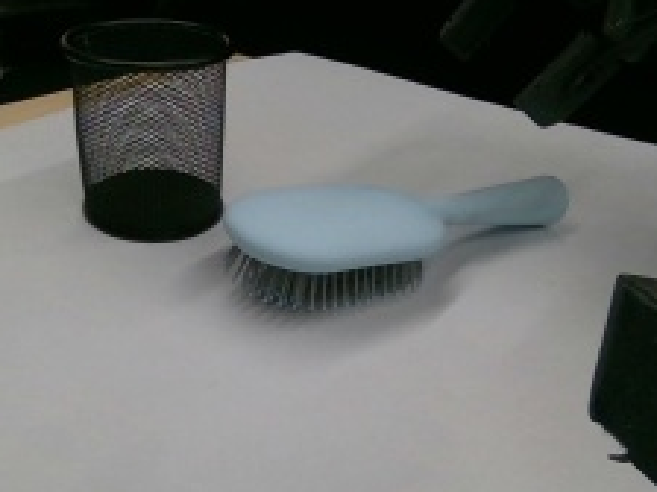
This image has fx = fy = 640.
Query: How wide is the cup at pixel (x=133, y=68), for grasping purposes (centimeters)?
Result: 7.5 cm, roughly.
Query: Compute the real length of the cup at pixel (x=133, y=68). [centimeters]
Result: around 13.0 cm
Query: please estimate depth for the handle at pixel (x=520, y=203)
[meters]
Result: About 0.368 m.
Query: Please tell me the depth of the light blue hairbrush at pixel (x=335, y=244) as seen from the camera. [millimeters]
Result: It's 286 mm away.
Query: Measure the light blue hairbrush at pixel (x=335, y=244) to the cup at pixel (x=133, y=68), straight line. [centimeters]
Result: About 12.4 cm.
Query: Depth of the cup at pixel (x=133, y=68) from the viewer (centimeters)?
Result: It's roughly 29.5 cm from the lens.
